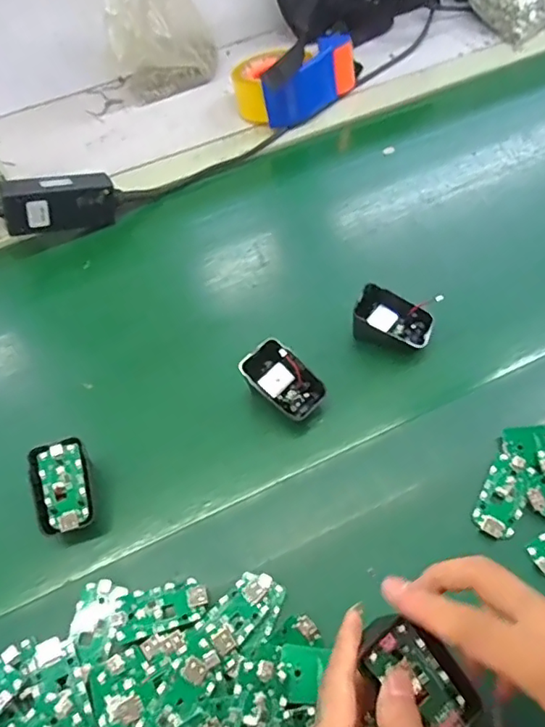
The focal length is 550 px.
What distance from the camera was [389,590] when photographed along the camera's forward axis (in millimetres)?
289

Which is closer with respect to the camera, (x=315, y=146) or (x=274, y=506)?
(x=274, y=506)

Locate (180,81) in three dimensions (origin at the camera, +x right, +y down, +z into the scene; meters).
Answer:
(-0.131, -0.399, 0.772)

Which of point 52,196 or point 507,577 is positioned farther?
point 52,196

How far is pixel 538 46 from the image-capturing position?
2.535 feet

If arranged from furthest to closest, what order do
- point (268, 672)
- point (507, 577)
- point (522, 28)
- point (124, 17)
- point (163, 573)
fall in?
point (522, 28)
point (124, 17)
point (163, 573)
point (268, 672)
point (507, 577)

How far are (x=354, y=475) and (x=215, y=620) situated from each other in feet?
0.477

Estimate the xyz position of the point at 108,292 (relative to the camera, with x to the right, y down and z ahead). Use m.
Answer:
(-0.217, -0.094, 0.721)

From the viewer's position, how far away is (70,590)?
38.8 centimetres

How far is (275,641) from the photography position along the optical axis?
13.89 inches

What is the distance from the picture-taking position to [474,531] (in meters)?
0.393

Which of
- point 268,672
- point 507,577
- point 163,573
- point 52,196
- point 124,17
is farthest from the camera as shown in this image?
point 124,17

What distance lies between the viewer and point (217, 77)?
0.800 m

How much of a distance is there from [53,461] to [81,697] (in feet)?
0.533

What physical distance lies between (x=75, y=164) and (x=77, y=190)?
0.465ft

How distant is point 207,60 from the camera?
0.773m

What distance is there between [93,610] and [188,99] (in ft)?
2.203

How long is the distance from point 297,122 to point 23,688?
65.5 cm

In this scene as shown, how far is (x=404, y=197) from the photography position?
2.032 ft

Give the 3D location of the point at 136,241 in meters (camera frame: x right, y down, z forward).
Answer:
(-0.181, -0.161, 0.724)

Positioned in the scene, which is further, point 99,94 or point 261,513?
point 99,94

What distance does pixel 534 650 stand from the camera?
25.8cm

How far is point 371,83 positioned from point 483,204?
28.9cm
